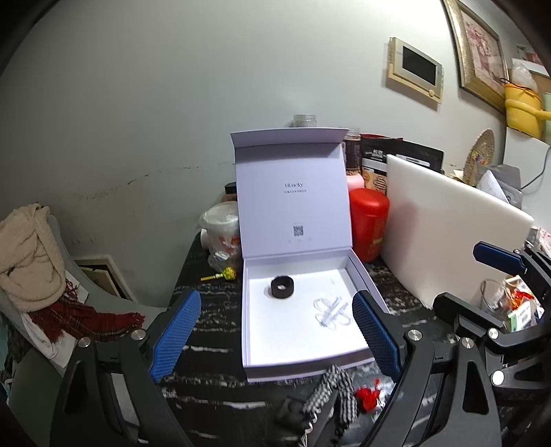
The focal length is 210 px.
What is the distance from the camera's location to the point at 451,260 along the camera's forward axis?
270mm

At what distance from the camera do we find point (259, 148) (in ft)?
1.32

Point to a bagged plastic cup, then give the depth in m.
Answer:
[222,234], 0.408 m

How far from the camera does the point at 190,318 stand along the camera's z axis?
0.10 m

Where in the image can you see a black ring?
[282, 286]

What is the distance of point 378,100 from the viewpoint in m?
0.47

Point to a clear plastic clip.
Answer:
(331, 311)

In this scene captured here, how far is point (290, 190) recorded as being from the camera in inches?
16.00

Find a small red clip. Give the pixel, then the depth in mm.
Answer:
[368,395], 194 mm

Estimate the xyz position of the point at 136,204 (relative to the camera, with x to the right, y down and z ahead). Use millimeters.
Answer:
(-449, -94, 580)

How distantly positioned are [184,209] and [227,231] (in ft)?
0.91

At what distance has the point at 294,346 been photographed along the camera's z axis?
0.988ft

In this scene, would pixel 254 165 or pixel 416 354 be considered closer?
pixel 416 354

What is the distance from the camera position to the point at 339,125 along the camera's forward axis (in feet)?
1.66

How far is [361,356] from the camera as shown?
0.24 meters

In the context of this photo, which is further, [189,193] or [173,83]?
[189,193]

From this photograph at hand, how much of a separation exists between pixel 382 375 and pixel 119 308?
0.89m

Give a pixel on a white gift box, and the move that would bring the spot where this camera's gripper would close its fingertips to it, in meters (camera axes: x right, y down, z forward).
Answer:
(303, 370), offset (0.040, 0.154, 0.114)

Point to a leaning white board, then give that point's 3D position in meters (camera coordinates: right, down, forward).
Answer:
(448, 234), at (0.294, 0.003, 0.270)

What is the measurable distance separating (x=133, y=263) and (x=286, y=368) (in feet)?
2.43

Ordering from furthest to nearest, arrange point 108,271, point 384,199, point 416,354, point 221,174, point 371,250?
1. point 108,271
2. point 221,174
3. point 371,250
4. point 384,199
5. point 416,354

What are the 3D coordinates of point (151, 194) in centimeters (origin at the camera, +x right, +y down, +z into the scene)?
(-38.4, -12.0, 56.9)

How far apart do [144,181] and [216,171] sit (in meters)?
0.24
